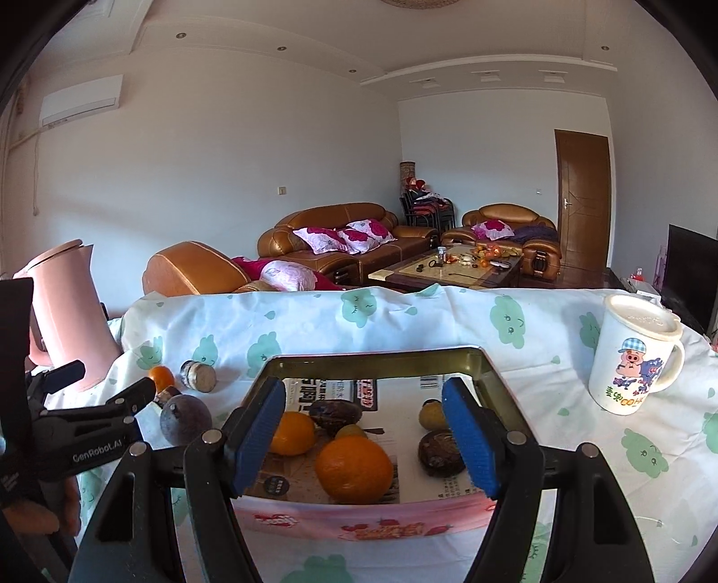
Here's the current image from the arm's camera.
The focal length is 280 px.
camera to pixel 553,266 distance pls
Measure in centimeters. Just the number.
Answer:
257.6
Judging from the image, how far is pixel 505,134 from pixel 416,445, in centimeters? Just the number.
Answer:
455.5
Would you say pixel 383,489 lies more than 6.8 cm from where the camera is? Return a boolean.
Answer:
True
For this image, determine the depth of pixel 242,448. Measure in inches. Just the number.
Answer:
2.7
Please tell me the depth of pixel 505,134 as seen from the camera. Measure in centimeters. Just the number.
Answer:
314.0
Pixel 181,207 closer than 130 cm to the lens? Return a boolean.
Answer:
False
